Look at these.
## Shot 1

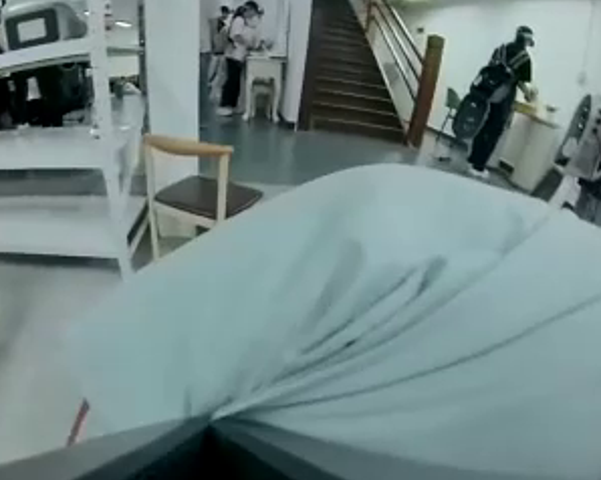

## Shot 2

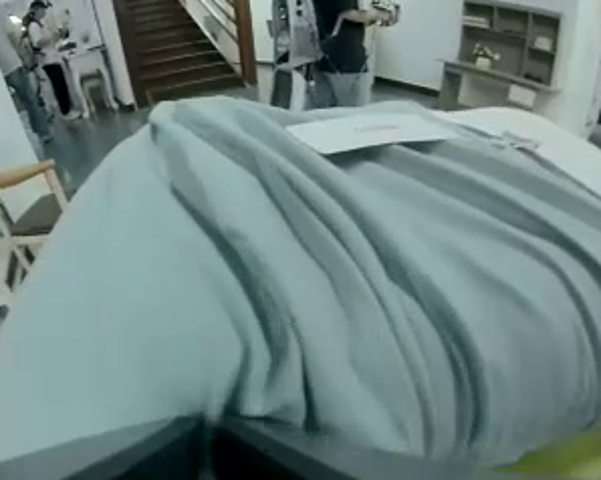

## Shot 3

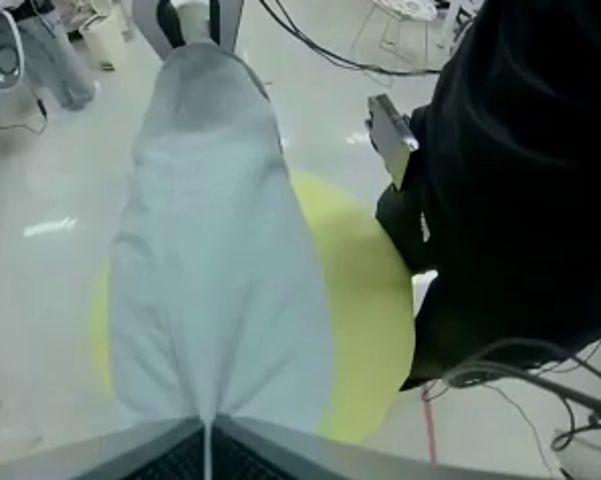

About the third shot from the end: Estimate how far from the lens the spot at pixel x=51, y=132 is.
1.24 meters.
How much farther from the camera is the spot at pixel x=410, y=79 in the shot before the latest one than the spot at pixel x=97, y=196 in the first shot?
1.81 meters.
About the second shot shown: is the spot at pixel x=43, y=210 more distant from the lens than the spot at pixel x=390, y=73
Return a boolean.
False
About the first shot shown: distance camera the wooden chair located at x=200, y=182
1.37 meters.
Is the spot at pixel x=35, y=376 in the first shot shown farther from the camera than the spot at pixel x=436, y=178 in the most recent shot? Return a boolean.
True
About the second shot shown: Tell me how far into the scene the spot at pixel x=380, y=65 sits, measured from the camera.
3.58 meters.
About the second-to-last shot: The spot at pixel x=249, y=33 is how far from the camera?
3.38 meters.
